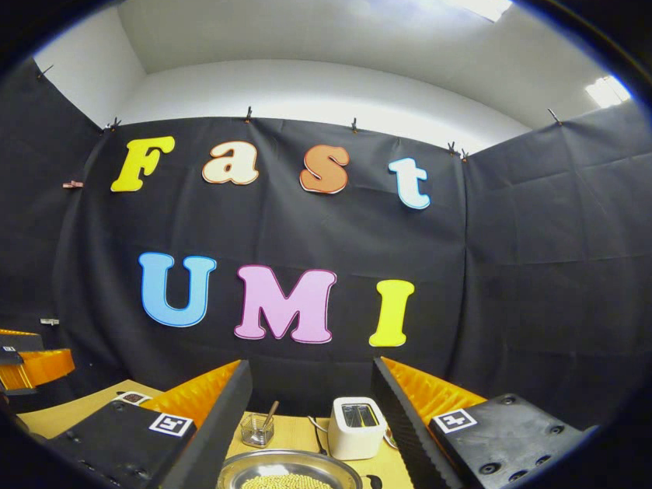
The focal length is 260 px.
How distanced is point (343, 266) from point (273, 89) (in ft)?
4.350

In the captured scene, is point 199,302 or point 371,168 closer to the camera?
point 199,302

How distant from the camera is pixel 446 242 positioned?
1043mm

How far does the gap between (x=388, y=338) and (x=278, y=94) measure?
163.1cm

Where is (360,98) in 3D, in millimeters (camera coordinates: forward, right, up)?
(1488, 268, 1181)

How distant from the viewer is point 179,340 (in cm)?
79.6

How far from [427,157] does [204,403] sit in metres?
1.334

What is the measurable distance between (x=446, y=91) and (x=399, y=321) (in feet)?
7.681

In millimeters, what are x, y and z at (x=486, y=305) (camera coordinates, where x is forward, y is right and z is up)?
(867, 679, -281)

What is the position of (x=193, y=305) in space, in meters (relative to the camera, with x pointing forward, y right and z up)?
(0.840, -0.506, -0.264)

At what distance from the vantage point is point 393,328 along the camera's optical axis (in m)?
0.936

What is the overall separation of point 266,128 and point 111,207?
839 millimetres

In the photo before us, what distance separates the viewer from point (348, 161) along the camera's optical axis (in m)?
1.068

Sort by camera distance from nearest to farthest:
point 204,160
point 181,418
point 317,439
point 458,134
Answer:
point 181,418
point 317,439
point 204,160
point 458,134

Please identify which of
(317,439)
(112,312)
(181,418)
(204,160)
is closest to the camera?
(181,418)

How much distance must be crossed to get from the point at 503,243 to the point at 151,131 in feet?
5.716

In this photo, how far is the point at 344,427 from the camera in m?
0.453

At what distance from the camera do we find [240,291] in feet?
2.948

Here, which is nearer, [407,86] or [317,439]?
[317,439]

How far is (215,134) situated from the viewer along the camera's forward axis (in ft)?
3.252

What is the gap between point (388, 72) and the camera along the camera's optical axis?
1723mm

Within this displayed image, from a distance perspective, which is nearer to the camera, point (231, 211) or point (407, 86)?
point (231, 211)

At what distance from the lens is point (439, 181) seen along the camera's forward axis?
43.58 inches
